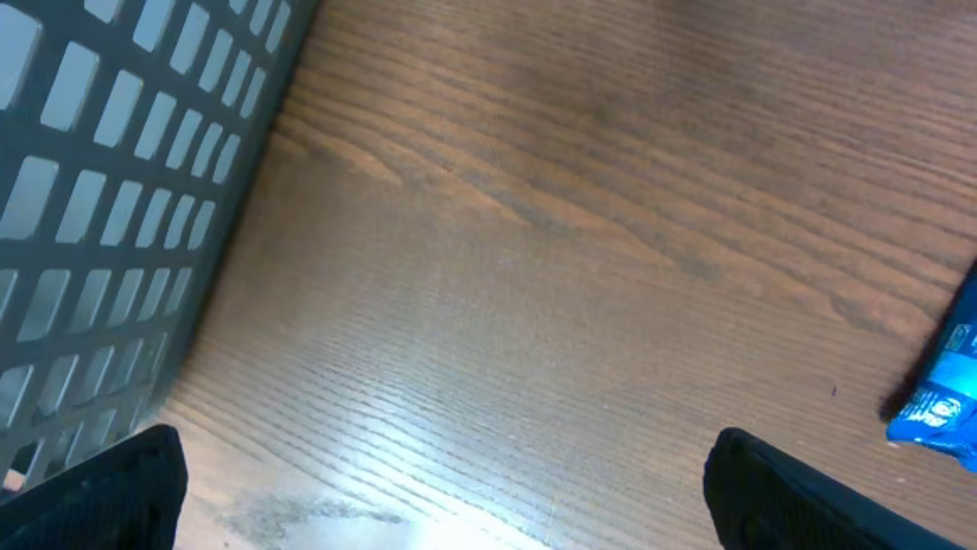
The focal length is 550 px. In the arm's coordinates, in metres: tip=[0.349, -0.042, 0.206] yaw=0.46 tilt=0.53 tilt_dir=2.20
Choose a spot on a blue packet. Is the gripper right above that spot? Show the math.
Blue packet: at (933, 422)
Spot straight below the gripper: (477, 348)
Gap right in the image: about 0.225 m
Gap up in the image: about -0.031 m
Image right, in the arm's axes = (cos(yaw), sin(yaw)) = (cos(0.46), sin(0.46)) = (0.896, 0.444)
Image up, in the arm's axes = (-sin(yaw), cos(yaw)) = (-0.444, 0.896)
Move = gap right * image right + gap up * image up = 0.225 * (0.896, 0.444) + (-0.031) * (-0.444, 0.896) = (0.215, 0.072) m
Target = tip + move = (0.349, -0.042) + (0.215, 0.072) = (0.564, 0.030) m
Distance to move = sqrt(0.215^2 + 0.072^2) = 0.227 m
Lined up (within 0.02 m)? 0.227 >= 0.02, so no
